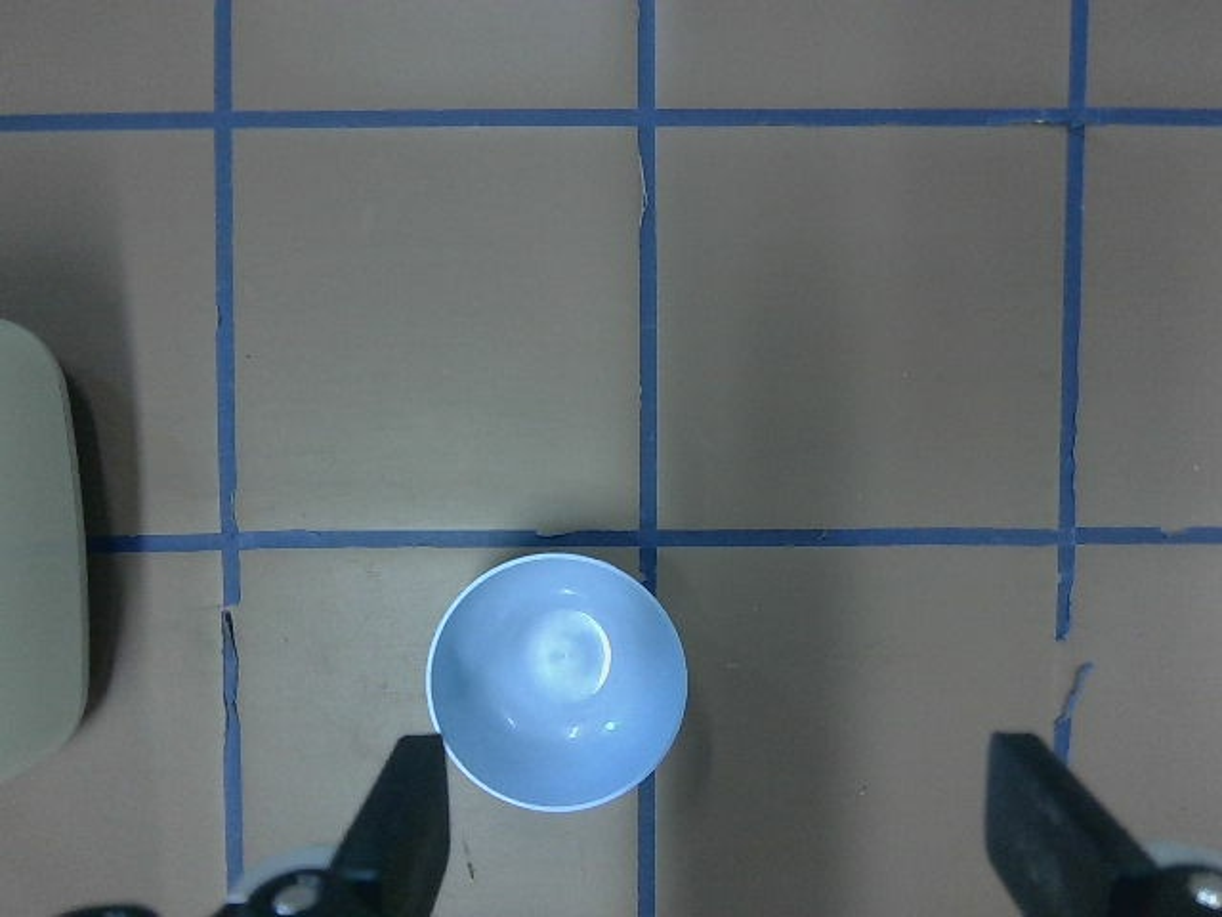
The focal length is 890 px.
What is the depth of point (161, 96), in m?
0.508
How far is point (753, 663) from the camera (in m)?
0.519
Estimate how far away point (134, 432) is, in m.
0.517
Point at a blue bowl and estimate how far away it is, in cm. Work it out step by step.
Position in the image: (558, 669)
Opposite edges: (426, 682), (686, 682)
Size in pixels = 686 - 426 = 260 px
Real size ≈ 13.8 cm
Distance = focal length · real size / size in pixels = 890 · 13.8 / 260 = 47.2 cm
